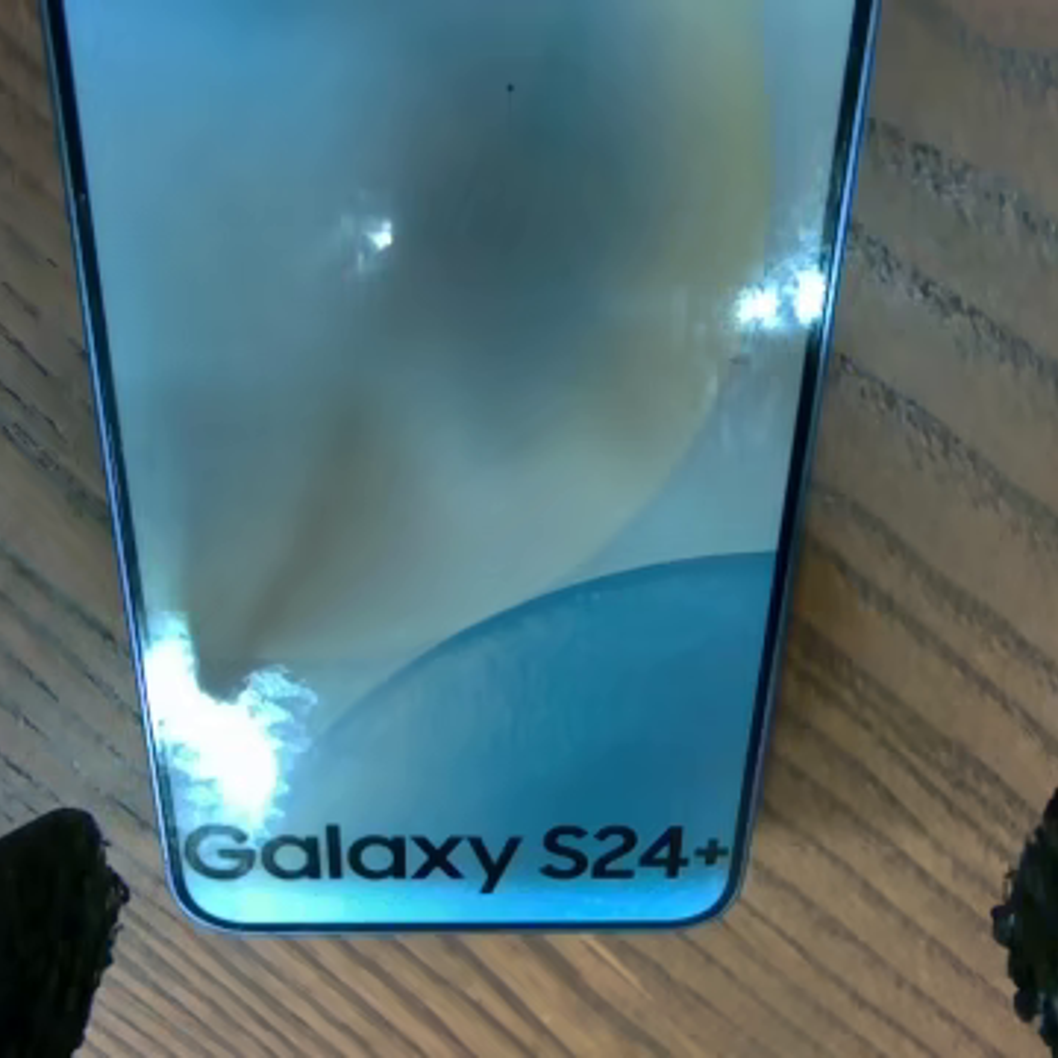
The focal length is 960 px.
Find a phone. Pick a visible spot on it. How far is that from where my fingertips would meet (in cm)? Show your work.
Where the fingertips would meet: at (569, 868), depth ≈ 9.5 cm
Phone: at (462, 216), depth ≈ 9.4 cm
Forward = object depth − fingertip depth = 9.4 − 9.5 = -0.1 cm
Right of the fingertips ≈ -1.0 cm
Down from the fingertips ≈ -6.5 cm
Total distance = √(forward² + right² + down²) = √((-0.1)² + (-1.0)² + (-6.5)²) = 6.6 cm
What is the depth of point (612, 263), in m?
0.096
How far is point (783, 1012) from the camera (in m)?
0.152
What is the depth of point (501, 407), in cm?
10.1
